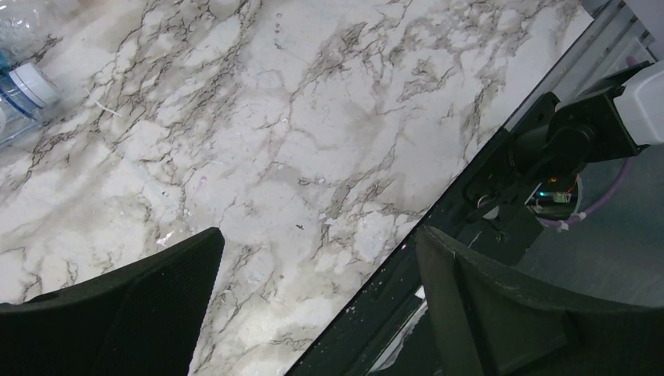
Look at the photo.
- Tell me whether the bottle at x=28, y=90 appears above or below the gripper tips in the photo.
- above
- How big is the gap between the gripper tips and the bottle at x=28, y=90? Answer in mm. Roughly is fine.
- approx. 281 millimetres
